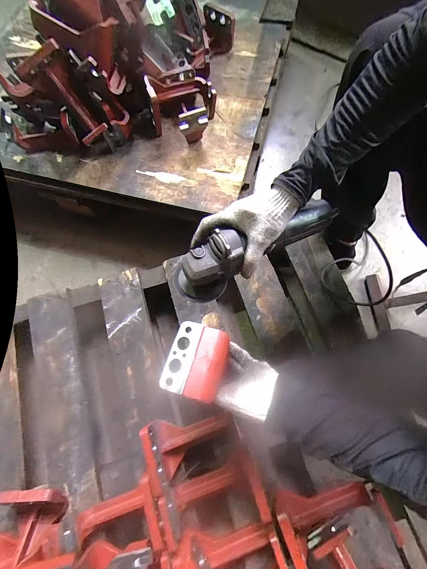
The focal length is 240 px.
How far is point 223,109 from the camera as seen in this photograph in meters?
0.676

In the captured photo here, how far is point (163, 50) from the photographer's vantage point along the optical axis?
0.582 m

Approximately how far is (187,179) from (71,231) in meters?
0.457

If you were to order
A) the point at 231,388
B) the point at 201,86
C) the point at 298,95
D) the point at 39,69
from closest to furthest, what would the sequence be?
the point at 231,388 → the point at 39,69 → the point at 201,86 → the point at 298,95

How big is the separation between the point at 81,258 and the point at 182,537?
28.03 inches

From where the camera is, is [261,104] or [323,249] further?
[261,104]

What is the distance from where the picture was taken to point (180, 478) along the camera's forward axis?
464 millimetres

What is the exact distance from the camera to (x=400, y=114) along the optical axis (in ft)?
0.940

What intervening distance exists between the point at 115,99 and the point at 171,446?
2.635ft

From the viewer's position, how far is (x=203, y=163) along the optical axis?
2.067ft

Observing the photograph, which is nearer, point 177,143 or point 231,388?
point 231,388

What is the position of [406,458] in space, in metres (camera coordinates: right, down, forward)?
(0.194, 0.175, 0.244)

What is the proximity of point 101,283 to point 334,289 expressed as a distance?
1.865 ft

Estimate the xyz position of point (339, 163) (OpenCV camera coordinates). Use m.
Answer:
(0.174, -0.167, 0.334)

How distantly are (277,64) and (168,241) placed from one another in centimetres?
61.0

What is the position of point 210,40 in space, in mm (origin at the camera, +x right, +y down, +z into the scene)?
(-9, -714, 710)

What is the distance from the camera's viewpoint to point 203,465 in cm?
49.6

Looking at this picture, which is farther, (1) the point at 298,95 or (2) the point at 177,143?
(1) the point at 298,95

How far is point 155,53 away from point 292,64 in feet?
1.930

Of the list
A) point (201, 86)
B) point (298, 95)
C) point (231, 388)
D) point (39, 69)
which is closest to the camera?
point (231, 388)

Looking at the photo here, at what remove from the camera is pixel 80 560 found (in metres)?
0.400

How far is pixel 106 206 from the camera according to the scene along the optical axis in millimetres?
672

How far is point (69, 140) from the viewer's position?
64.7cm
